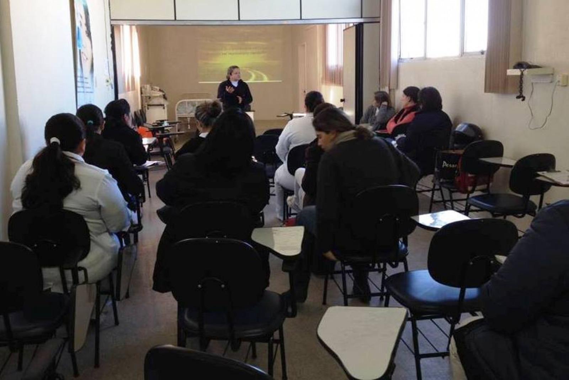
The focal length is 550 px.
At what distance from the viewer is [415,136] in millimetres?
5613

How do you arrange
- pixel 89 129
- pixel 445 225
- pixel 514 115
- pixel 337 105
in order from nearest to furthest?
1. pixel 445 225
2. pixel 89 129
3. pixel 514 115
4. pixel 337 105

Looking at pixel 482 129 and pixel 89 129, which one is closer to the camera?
pixel 89 129

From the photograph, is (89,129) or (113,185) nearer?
(113,185)

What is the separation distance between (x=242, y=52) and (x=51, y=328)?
1228 centimetres

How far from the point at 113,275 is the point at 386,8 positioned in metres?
5.92

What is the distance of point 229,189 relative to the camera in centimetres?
273

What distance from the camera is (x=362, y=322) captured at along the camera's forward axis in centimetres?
163

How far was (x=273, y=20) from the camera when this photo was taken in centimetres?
806

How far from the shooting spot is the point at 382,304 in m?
3.39

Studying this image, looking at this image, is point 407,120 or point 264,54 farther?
point 264,54

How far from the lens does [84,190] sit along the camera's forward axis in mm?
2703

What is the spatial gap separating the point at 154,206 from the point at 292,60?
895 centimetres

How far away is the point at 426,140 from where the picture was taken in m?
5.59

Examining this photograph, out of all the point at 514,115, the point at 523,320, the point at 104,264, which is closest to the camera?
the point at 523,320

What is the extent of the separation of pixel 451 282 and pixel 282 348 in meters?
0.79

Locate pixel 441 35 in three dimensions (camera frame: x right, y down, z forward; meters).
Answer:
(1.82, -1.79, 6.44)

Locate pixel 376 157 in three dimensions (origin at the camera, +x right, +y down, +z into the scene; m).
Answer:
(0.48, -0.17, 2.92)

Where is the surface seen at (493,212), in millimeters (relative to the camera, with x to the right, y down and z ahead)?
(1558, 171, 4137)

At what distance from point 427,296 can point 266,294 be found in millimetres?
692

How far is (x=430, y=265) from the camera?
2.20 metres

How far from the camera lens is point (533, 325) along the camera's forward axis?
5.02 ft

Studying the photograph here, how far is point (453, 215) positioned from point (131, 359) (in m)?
1.76
